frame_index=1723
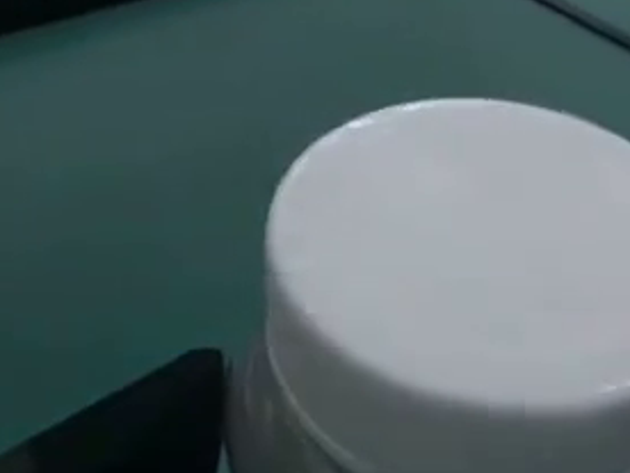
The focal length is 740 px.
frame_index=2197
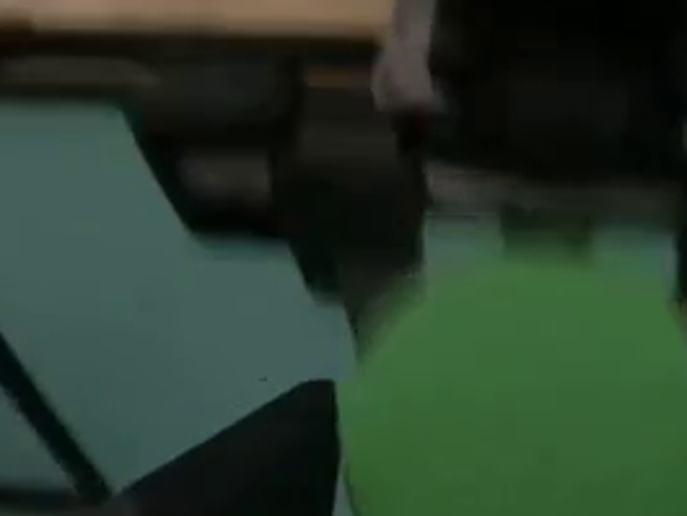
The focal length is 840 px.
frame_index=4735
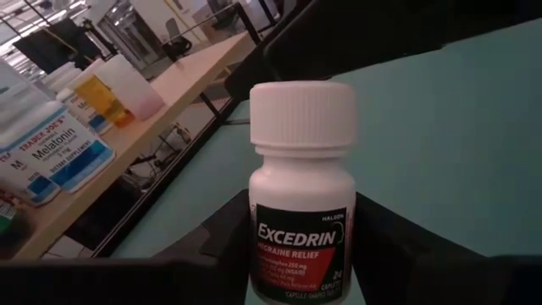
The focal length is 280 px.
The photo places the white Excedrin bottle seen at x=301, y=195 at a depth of 0.072 m.
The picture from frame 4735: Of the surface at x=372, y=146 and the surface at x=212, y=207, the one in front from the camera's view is the surface at x=372, y=146.
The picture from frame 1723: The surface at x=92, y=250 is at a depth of 0.240 m.
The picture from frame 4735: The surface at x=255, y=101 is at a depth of 0.079 m.
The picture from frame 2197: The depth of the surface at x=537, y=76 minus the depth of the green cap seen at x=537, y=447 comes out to 0.084 m.
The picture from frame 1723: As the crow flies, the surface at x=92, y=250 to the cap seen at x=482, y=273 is 0.186 m.
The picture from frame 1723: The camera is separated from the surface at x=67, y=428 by 0.081 m.
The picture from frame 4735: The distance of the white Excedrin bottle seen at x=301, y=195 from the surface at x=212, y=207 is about 0.329 m.
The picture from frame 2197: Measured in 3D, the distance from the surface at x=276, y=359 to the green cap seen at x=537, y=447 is 0.304 m.
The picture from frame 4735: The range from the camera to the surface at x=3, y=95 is 0.191 m.
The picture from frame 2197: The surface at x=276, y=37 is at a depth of 0.535 m.
